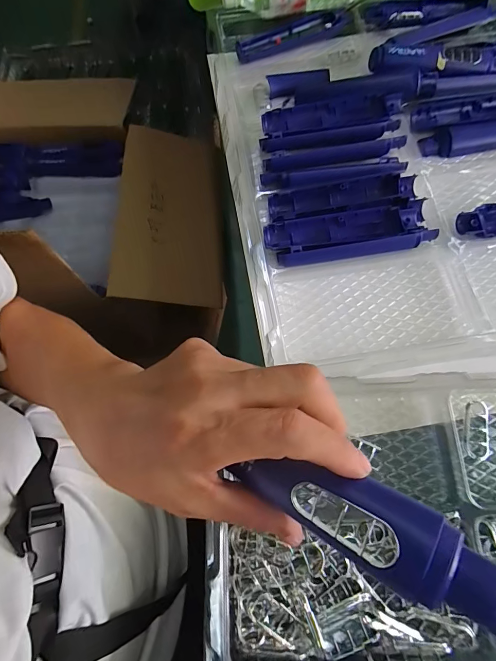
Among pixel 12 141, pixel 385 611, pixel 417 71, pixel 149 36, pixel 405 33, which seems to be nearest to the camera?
pixel 385 611

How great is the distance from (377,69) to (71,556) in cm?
61.5

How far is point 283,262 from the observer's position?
38.8cm

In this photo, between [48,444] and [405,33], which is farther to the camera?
[405,33]

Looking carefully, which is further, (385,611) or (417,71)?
(417,71)

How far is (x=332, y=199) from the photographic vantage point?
42.2cm

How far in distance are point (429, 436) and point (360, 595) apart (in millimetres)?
146

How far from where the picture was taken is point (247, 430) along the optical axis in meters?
0.158

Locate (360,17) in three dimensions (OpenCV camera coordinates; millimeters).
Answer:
(163, -455, 525)

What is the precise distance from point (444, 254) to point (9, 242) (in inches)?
18.66

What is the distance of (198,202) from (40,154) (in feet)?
1.037

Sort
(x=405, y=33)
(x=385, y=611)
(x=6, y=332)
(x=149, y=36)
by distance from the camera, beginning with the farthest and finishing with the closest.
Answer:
1. (x=149, y=36)
2. (x=405, y=33)
3. (x=6, y=332)
4. (x=385, y=611)

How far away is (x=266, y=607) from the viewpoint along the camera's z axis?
0.925ft

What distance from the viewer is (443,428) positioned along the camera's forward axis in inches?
13.55

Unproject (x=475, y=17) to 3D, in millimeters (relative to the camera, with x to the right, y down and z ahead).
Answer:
(324, -447, 516)

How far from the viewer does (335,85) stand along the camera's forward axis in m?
0.467

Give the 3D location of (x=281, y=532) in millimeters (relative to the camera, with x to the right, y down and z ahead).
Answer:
(18, 107, 191)

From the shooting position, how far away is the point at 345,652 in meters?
0.277

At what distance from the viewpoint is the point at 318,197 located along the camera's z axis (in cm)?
41.9

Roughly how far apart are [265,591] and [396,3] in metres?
0.761

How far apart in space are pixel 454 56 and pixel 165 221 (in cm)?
51.7

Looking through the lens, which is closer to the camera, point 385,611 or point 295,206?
point 385,611

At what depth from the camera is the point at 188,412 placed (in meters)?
0.164
